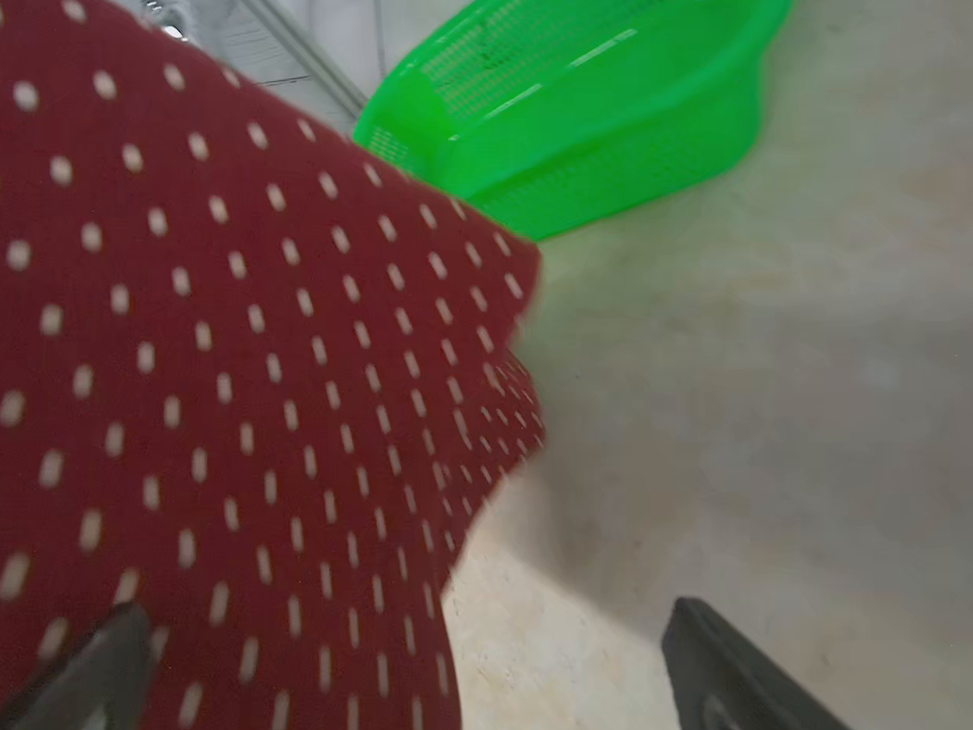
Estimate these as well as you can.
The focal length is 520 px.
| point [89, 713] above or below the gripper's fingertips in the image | Below. |
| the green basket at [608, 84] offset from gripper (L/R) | Right: 0.155 metres. |
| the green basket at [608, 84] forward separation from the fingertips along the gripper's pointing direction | 0.399 metres. |
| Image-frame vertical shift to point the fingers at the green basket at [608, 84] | Up. |
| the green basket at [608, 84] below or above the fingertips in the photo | Above. |
